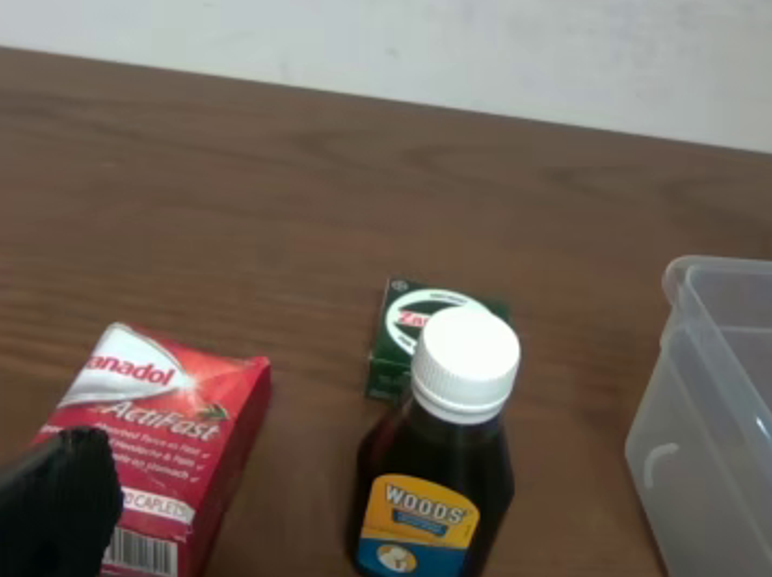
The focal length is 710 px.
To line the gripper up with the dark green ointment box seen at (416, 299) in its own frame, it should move 0.9 cm to the left and 11.8 cm down.
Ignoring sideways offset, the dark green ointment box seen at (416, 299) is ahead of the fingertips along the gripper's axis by 21.9 cm.
